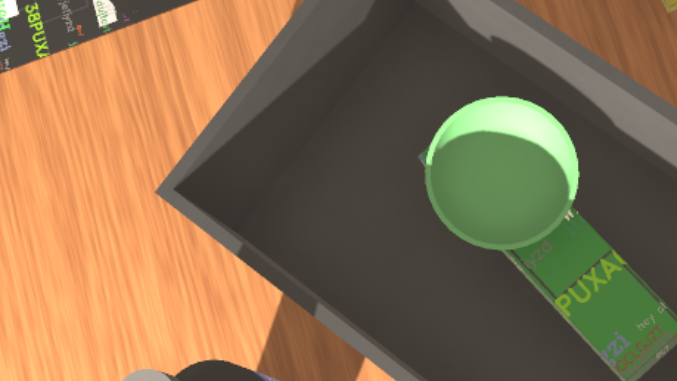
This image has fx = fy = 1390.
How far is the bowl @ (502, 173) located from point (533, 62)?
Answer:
about 3 in
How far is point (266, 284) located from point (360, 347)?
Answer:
about 6 in
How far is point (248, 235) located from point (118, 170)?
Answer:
about 4 in
